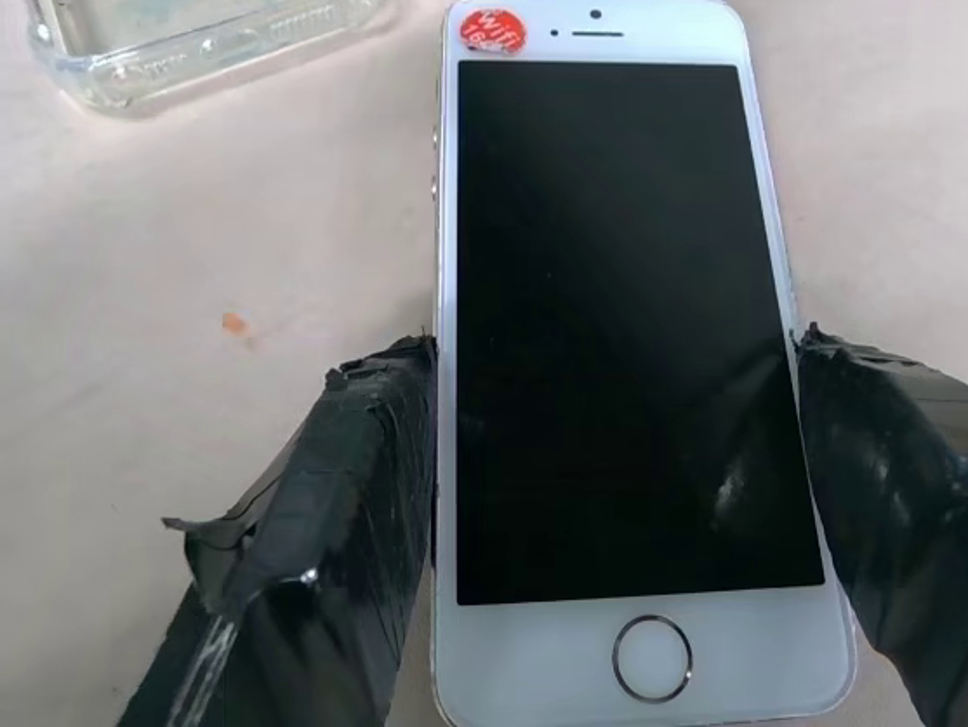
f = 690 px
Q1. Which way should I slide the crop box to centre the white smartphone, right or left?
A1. right

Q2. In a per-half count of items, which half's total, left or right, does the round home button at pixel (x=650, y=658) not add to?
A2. left

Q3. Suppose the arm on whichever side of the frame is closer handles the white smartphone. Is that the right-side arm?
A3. yes

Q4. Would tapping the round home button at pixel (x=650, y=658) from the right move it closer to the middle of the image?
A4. yes

